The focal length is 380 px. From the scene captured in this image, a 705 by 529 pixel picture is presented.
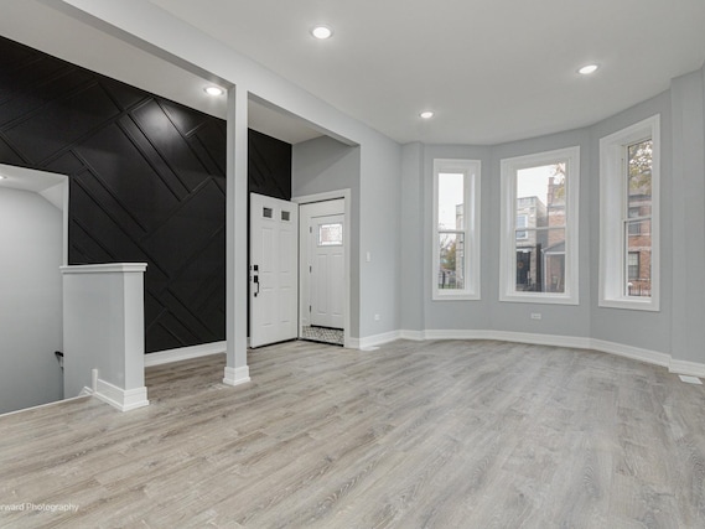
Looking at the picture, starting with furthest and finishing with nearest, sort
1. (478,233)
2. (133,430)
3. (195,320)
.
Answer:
(478,233) → (195,320) → (133,430)

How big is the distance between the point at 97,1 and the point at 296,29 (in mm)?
1429

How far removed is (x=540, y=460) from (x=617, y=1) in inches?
127

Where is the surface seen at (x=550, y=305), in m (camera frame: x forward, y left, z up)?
(5.55, -2.83, -0.59)

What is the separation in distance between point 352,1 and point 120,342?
124 inches

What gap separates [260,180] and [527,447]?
452 centimetres

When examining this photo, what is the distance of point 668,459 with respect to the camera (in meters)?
2.21

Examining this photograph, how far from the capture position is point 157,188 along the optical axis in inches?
167

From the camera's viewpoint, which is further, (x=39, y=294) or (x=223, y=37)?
(x=39, y=294)

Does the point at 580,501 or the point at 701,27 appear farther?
the point at 701,27

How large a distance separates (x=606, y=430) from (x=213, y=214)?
451 cm

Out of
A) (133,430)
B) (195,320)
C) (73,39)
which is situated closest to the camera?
(133,430)

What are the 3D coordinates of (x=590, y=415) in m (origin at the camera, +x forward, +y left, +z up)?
(2.85, -1.74, -1.11)

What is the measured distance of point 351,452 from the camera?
2182 mm

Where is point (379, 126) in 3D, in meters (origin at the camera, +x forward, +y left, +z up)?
(5.30, -0.37, 1.93)

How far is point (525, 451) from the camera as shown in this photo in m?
2.25

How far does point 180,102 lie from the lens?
14.5 feet

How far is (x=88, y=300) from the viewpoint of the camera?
127 inches

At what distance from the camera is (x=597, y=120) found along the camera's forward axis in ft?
16.8

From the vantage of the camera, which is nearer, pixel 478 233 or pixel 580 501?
pixel 580 501

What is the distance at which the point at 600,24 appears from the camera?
10.2 feet

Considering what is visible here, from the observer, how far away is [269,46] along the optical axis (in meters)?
3.35

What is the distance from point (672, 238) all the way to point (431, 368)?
2.89 metres
